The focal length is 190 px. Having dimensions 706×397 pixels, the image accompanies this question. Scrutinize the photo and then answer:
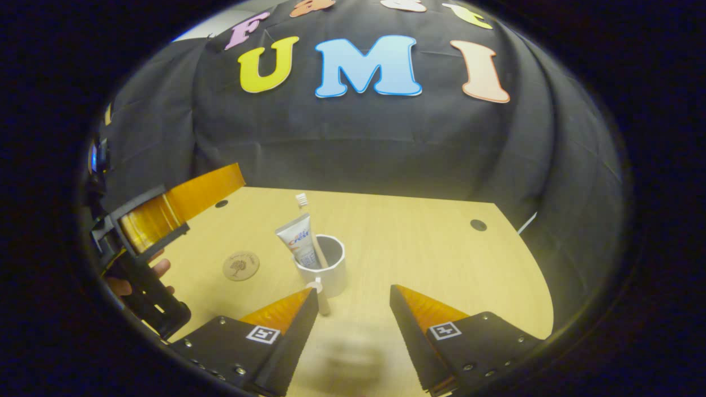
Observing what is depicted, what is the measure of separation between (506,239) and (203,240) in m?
0.847

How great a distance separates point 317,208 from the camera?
54.2cm

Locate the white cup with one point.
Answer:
(322, 265)

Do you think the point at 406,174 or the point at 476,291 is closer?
the point at 476,291

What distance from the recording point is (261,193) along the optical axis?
2.023 ft

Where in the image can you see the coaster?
[241, 265]

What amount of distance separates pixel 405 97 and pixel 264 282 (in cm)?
65.4

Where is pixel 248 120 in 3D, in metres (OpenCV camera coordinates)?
(-0.437, -0.378, 0.610)

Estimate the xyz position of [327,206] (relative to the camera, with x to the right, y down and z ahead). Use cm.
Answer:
(-7.8, 2.9, 55.2)

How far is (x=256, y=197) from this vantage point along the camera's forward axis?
589 millimetres

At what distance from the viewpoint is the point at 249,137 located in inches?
25.46

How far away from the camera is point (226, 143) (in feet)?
2.222

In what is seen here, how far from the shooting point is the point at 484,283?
0.852 feet

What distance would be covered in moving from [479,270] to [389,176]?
0.433 metres

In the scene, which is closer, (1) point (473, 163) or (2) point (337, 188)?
(1) point (473, 163)

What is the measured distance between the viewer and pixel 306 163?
65.6cm

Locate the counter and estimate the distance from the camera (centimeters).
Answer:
(420,245), 38.8 centimeters

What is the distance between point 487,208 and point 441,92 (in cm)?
46.4

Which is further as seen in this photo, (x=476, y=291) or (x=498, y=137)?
(x=498, y=137)

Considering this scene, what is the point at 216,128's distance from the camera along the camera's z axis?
649mm
